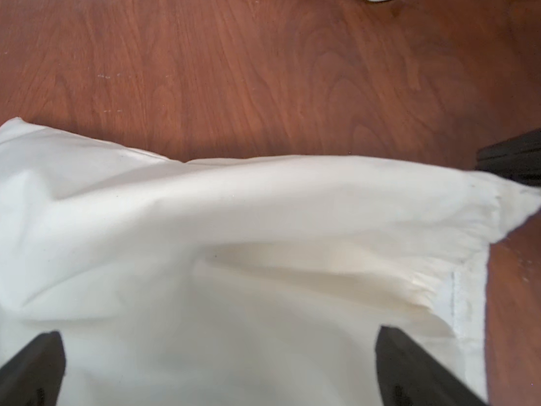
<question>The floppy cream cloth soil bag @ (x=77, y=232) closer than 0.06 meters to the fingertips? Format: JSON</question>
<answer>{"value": false}</answer>
